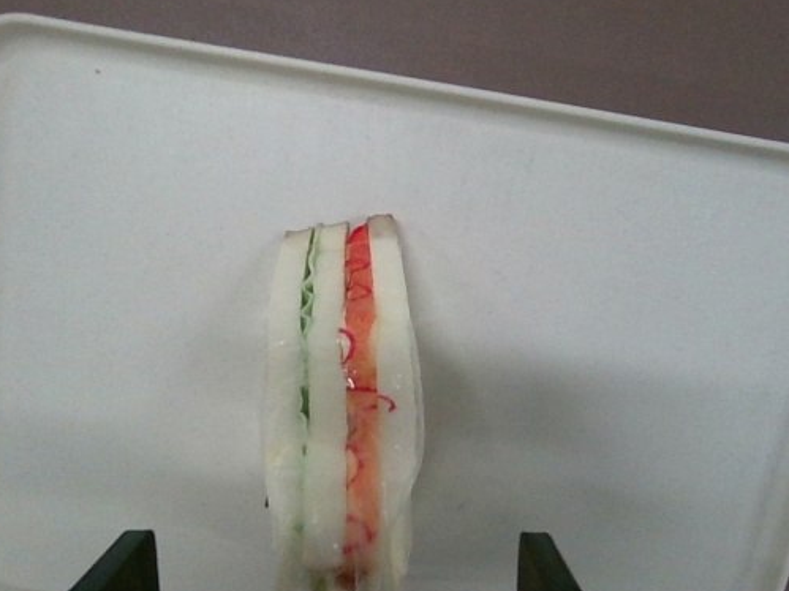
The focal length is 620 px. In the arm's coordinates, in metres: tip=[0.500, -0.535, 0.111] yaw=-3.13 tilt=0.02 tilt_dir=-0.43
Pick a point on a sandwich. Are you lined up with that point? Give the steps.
Sandwich: at (342, 432)
Spot straight below the gripper: (346, 523)
Offset right in the image: about -0.003 m
Offset up in the image: about 0.020 m
Image right, in the arm's axes = (cos(yaw), sin(yaw)) = (cos(-3.13), sin(-3.13)) = (-1.000, -0.012)
Image up, in the arm's axes = (-sin(yaw), cos(yaw)) = (0.012, -1.000)
Move = offset right * image right + offset up * image up = -0.003 * (-1.000, -0.012) + 0.020 * (0.012, -1.000) = (0.003, -0.020) m
New position = tip + move = (0.500, -0.535) + (0.003, -0.020) = (0.503, -0.555) m
Distance to move = sqrt(0.003^2 + (-0.020)^2) = 0.02022 m
Lined up (within 0.02 m)? 0.02022 >= 0.02, so no
